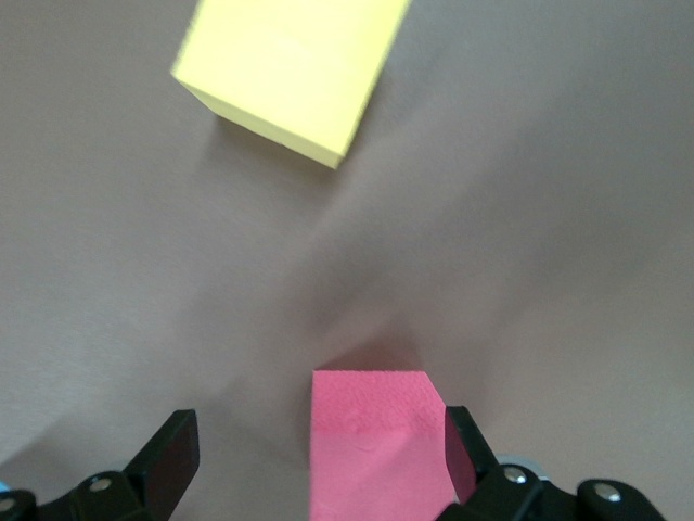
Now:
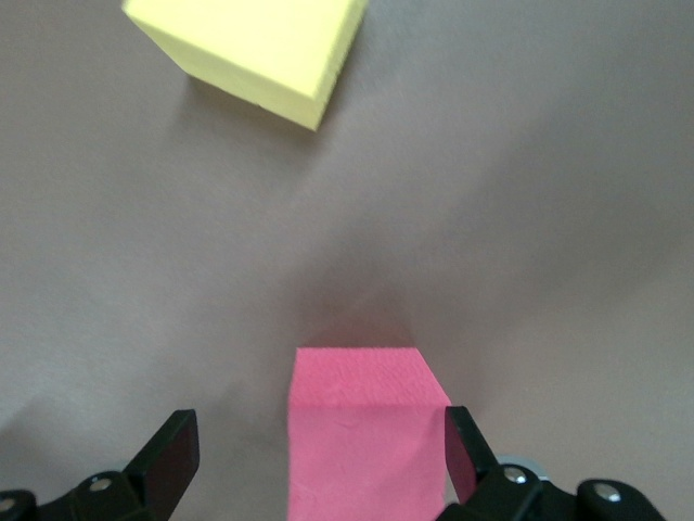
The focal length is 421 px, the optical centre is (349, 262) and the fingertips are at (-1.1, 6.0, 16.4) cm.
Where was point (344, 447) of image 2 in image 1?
[361, 469]
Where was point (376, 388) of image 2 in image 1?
[391, 413]
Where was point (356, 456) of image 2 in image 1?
[373, 477]
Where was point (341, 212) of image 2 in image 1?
[356, 244]
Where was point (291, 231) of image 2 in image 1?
[309, 261]
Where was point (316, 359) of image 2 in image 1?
[332, 383]
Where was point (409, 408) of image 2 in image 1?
[421, 434]
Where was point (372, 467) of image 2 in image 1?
[387, 487]
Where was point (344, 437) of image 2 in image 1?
[362, 461]
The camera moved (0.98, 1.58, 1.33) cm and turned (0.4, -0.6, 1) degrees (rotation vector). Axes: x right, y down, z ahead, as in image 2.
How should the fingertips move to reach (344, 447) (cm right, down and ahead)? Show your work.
Same point in image 1: (361, 469)
Lens distortion: small
Corrected for the turn = (361, 469) rotated by (-0.4, 0.6, -1) degrees = (369, 472)
Shift in x = 369 - 344 = 25 px
Pixels from centre = 369 - 349 = 20 px
Depth = (focal length * move right - pixels from centre * move ahead) / shift = (421 * 0.98 - 20 * 1.33) / 25 = (412.58 - 26.6) / 25 = 385.98 / 25 = 15.4 cm
Right of the camera = (x - centre x) * depth / focal length = (344 - 349) * 15.4 / 421 = -0.2 cm
Down from the camera = (y - centre y) * depth / focal length = (447 - 262) * 15.4 / 421 = 6.8 cm
Offset = (right, down, depth) - fingertips = (-0.2, 6.8, 15.4) - (-1.1, 6.0, 16.4) = (0.9, 0.8, -1.0) cm
Would the fingertips close on that exact spot? yes
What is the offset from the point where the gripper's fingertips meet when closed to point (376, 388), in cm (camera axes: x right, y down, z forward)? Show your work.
Same point in image 1: (391, 413)
Lens distortion: small
Corrected for the turn = (391, 413) rotated by (-0.4, 0.6, -1) degrees = (398, 416)
Shift in y = 416 - 388 = 28 px
Pixels from centre = 416 - 262 = 154 px
Depth = (focal length * move down - pixels from centre * move ahead) / shift = (421 * 1.58 - 154 * 1.33) / 28 = (665.18 - 204.82) / 28 = 460.36 / 28 = 16.4 cm
Right of the camera = (x - centre x) * depth / focal length = (376 - 349) * 16.4 / 421 = 1.1 cm
Down from the camera = (y - centre y) * depth / focal length = (388 - 262) * 16.4 / 421 = 4.9 cm
Offset = (right, down, depth) - fingertips = (1.1, 4.9, 16.4) - (-1.1, 6.0, 16.4) = (2.2, -1.1, 0.0) cm
Would the fingertips close on that exact spot? maybe
